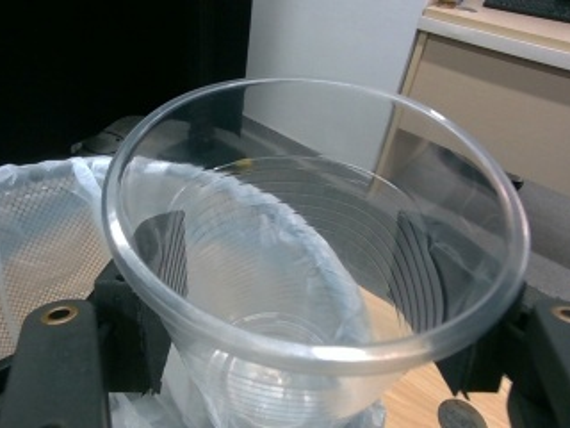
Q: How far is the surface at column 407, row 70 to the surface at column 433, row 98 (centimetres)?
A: ~13.7 cm
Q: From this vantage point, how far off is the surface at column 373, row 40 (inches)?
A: It's roughly 55.6 in from the lens.
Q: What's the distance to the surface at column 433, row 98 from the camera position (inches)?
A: The depth is 54.8 in.
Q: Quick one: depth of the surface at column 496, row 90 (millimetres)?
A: 1256 mm or so.
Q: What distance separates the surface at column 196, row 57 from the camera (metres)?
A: Close to 1.499 m.
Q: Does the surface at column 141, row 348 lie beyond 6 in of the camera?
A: No.
